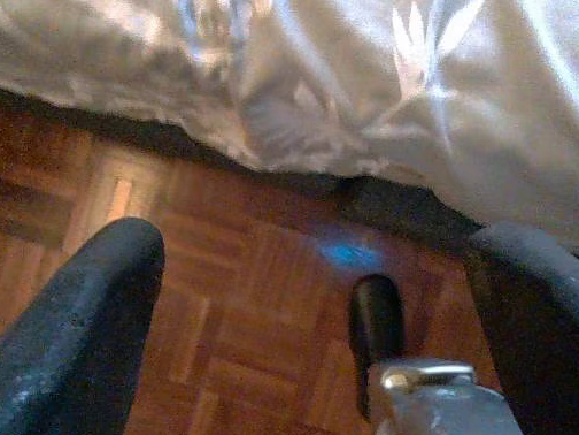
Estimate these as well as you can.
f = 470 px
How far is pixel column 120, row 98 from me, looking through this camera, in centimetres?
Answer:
That's 33.3 cm.
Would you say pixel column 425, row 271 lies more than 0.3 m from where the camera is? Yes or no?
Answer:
Yes.
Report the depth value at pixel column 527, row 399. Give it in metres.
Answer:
It's 0.080 m away.
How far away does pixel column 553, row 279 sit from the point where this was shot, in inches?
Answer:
The depth is 3.0 in.
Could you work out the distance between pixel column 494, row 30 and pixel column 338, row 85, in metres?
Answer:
Approximately 0.077 m.
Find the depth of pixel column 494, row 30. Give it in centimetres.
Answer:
Close to 22.0 cm.
